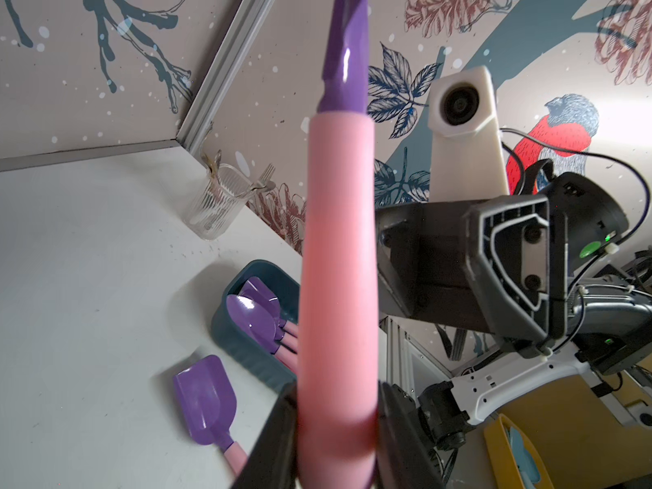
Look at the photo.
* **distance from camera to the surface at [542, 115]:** 552 millimeters
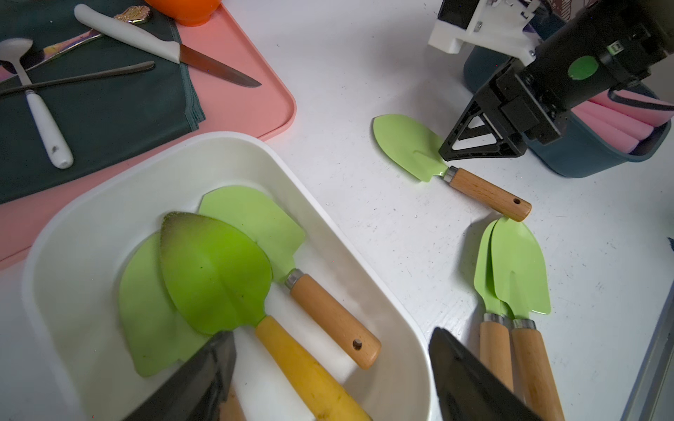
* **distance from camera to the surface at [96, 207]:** 154 millimeters
